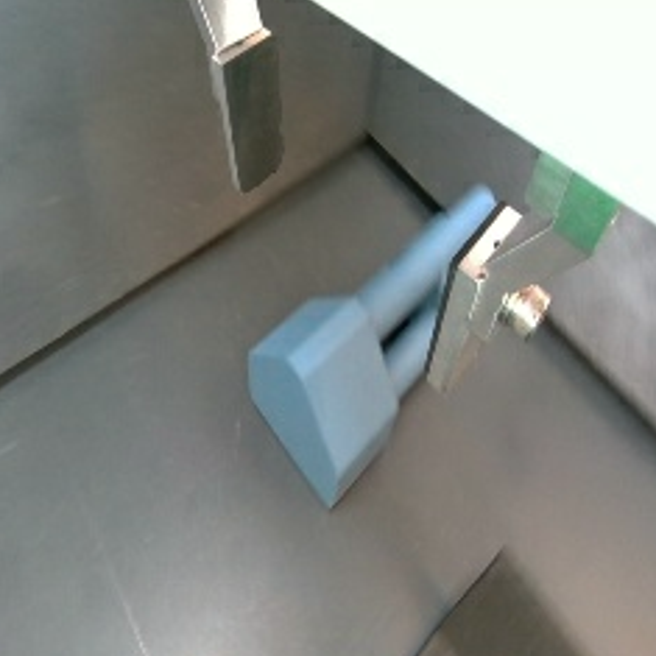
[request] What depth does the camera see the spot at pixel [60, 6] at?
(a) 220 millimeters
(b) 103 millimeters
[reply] a
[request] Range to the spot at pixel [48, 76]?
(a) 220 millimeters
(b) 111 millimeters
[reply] a
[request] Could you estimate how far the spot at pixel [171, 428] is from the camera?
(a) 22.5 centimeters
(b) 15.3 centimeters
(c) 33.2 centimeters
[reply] a
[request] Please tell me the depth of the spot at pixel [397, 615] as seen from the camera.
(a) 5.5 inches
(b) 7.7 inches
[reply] b
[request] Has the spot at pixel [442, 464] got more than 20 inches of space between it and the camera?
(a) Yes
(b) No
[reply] b
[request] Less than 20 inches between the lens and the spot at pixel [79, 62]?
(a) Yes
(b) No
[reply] a
